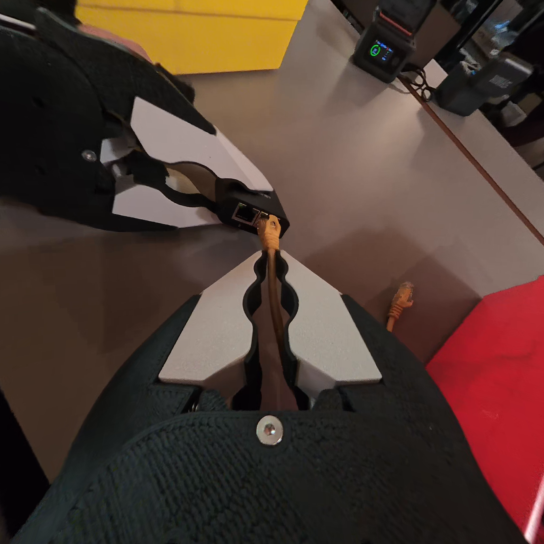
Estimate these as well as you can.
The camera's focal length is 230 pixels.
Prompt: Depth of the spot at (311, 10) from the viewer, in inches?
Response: 14.7 inches

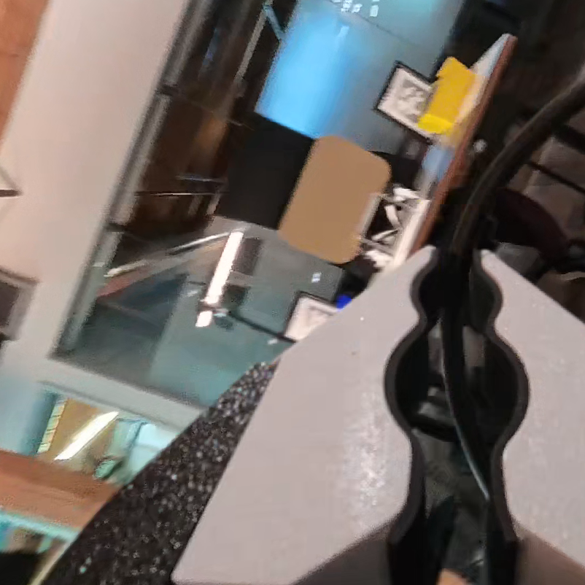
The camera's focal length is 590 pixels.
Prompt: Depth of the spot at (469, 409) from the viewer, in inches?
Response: 5.4 inches

